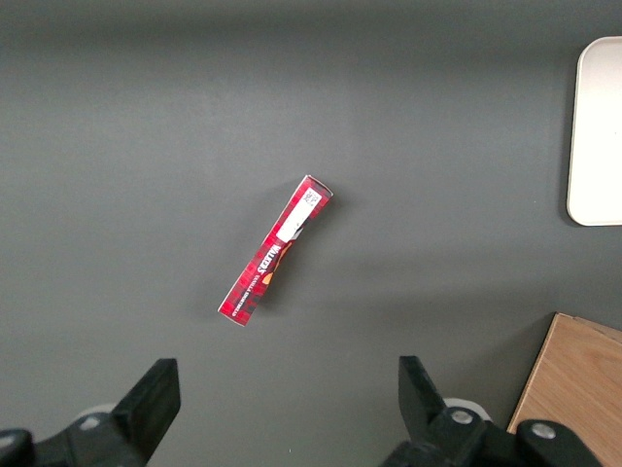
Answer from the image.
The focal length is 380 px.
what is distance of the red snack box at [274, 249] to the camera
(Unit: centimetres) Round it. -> 48 cm.
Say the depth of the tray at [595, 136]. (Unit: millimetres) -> 539 mm.
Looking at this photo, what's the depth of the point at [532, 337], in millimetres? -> 581 mm.
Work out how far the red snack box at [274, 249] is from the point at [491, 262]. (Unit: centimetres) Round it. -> 33 cm.
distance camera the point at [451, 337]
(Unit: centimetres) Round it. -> 58 cm.
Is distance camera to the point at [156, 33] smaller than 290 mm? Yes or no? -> No.
